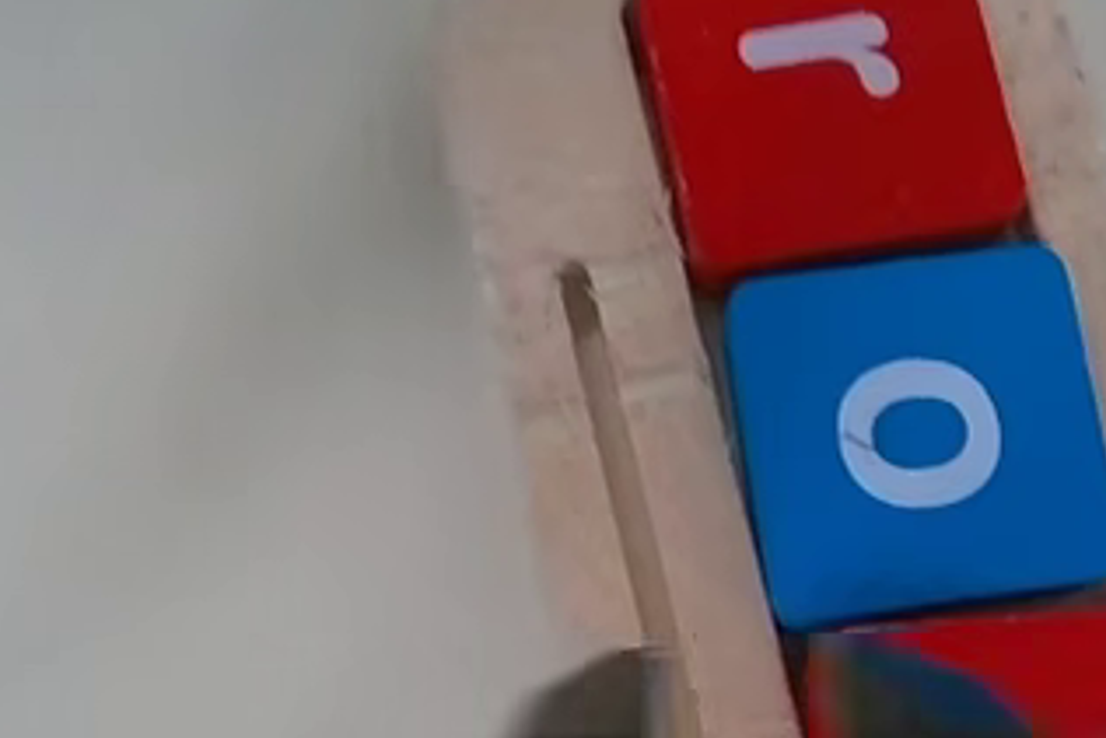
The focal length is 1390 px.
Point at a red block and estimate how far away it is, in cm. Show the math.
Location: (824, 85)
Opposite edges: (663, 131), (992, 65)
Size in pixels = √((992 − 663)² + (131 − 65)²) = 336 px
Physical size ≈ 3.1 cm
Distance from the camera = focal length × physical size / size in pixels = 1390 × 3.1 / 336 = 12.8 cm
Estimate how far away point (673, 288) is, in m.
0.13
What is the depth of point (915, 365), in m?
0.12
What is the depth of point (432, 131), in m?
0.15
